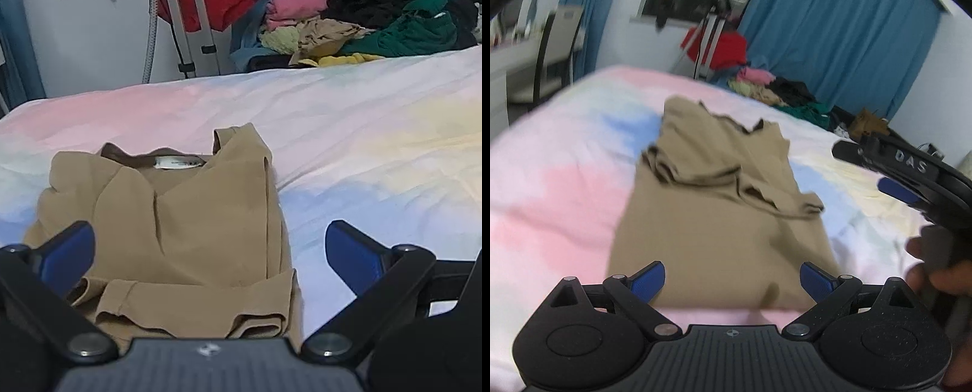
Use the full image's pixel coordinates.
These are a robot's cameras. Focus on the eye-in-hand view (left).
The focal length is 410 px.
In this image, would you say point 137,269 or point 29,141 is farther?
point 29,141

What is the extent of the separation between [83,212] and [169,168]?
11.8 centimetres

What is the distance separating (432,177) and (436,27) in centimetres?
92.2

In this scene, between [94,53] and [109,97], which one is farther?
[94,53]

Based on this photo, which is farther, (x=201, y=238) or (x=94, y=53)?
(x=94, y=53)

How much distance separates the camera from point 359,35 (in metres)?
1.204

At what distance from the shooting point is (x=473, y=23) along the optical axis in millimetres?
1101

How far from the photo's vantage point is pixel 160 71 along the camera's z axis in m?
1.720

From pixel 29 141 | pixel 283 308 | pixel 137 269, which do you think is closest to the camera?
pixel 283 308

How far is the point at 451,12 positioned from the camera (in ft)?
3.557

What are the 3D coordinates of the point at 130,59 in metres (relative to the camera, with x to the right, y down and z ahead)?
(-0.502, -0.609, 1.730)

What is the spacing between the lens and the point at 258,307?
26.6 cm

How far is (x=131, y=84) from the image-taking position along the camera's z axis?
1788 mm

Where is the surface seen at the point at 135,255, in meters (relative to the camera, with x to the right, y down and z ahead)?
(-0.088, 0.053, 0.340)

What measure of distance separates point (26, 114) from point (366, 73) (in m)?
0.601

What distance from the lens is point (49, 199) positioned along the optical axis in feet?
1.311

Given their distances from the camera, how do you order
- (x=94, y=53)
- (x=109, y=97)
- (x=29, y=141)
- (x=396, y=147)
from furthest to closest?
(x=94, y=53)
(x=109, y=97)
(x=29, y=141)
(x=396, y=147)

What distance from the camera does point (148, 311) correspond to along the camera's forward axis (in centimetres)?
28.0

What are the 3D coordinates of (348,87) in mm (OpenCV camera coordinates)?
(163, -158, 584)

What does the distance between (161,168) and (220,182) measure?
10.6cm

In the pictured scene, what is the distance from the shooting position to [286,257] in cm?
33.4

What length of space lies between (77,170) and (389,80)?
1.521 feet

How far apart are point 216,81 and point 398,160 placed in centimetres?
38.1
